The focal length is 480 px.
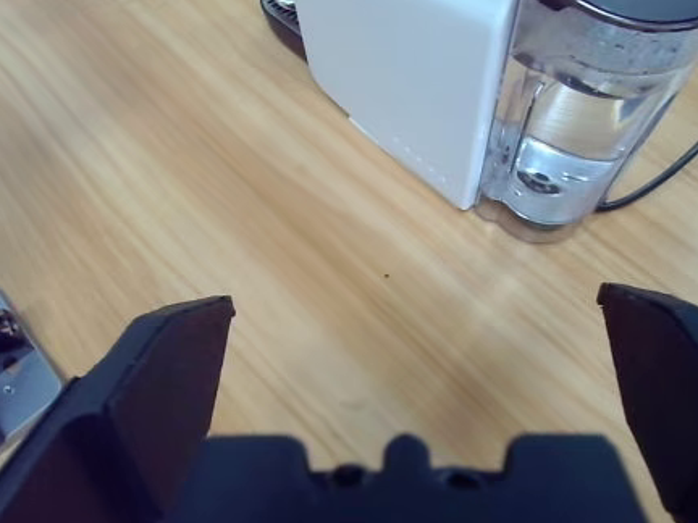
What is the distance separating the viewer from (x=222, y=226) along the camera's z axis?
361mm

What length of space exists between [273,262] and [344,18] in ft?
0.523

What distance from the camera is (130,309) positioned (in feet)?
1.105

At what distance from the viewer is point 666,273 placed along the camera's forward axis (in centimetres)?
30.5

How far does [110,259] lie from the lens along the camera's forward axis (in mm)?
358

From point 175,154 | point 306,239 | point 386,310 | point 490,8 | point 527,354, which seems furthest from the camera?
point 175,154

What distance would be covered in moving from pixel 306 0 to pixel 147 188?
0.173 metres

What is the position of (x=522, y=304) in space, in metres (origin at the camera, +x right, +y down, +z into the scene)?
(0.115, 0.028, 0.306)

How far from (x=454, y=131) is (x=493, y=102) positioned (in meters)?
0.036

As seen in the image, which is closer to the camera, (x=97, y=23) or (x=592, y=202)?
(x=592, y=202)

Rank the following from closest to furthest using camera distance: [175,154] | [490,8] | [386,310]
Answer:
1. [490,8]
2. [386,310]
3. [175,154]

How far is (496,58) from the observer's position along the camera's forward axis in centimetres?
23.4

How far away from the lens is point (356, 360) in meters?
0.301

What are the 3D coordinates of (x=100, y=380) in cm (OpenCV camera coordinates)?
(-4.0, 2.0, 8.2)

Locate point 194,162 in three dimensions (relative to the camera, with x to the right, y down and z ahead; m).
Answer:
(-0.116, -0.074, 0.393)

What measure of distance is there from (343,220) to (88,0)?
347 mm

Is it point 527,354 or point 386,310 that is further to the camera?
point 386,310

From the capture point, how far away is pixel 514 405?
27.5cm

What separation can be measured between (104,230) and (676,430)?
37.8 cm

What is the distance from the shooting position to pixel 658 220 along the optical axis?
12.78 inches

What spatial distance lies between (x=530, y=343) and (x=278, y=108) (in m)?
0.269

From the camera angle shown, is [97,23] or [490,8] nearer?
[490,8]

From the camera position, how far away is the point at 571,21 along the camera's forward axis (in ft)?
0.643
